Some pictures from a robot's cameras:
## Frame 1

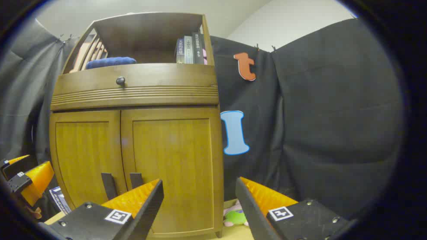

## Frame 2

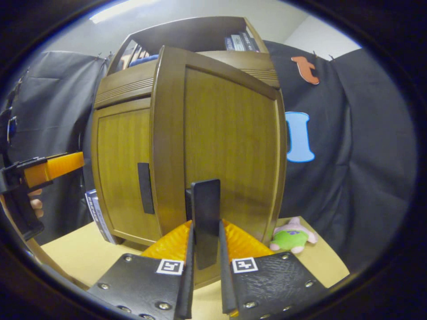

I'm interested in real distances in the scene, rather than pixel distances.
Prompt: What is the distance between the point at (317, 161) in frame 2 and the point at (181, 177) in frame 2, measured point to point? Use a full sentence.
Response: The vector from the point at (317, 161) in frame 2 to the point at (181, 177) in frame 2 has a length of 81.2 centimetres.

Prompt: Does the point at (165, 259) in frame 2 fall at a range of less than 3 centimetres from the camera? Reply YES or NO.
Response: NO

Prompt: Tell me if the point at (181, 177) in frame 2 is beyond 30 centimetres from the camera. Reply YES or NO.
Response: NO

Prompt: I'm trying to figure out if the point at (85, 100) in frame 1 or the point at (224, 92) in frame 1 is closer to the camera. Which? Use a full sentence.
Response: Looking at the point at (85, 100) in frame 1 and the point at (224, 92) in frame 1, the camera sits closer to the point at (85, 100) in frame 1.

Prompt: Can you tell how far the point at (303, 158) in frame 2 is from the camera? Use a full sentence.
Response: The distance between the lens and the point at (303, 158) in frame 2 is 66.7 centimetres.

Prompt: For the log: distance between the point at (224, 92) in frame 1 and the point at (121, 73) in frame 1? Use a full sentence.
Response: The point at (224, 92) in frame 1 and the point at (121, 73) in frame 1 sit about 66.7 centimetres from each other.

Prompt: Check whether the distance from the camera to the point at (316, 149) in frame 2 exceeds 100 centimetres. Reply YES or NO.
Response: NO

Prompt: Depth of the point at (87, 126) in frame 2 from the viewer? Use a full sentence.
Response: By my estimate, the point at (87, 126) in frame 2 is 68.2 centimetres from the camera.

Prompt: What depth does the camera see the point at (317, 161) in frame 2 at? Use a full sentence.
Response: The point at (317, 161) in frame 2 is at a depth of 65.7 centimetres.

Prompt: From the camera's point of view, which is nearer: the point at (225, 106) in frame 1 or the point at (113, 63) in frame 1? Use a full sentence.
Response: Looking at the point at (225, 106) in frame 1 and the point at (113, 63) in frame 1, what sits nearer the lens is the point at (113, 63) in frame 1.

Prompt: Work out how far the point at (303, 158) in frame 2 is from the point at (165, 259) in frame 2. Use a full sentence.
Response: Taking depth into account, the point at (303, 158) in frame 2 and the point at (165, 259) in frame 2 are 79.9 centimetres apart.

